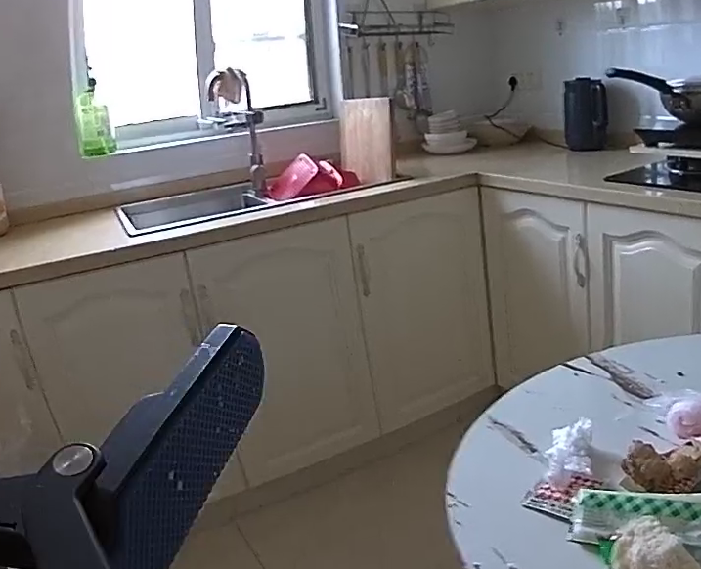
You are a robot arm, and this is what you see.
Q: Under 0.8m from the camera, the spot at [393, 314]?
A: No.
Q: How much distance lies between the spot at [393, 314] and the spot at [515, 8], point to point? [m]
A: 1.38
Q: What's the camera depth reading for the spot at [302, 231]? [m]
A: 1.52
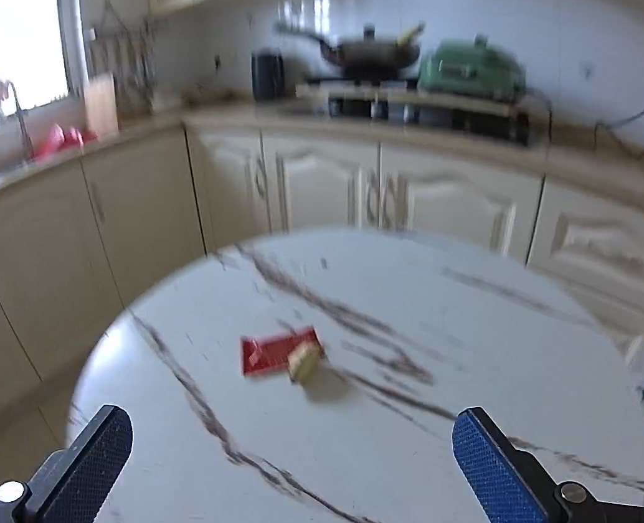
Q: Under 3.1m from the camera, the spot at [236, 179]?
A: Yes.
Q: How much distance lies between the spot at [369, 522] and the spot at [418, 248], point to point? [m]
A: 0.40
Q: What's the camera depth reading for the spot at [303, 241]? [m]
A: 0.57
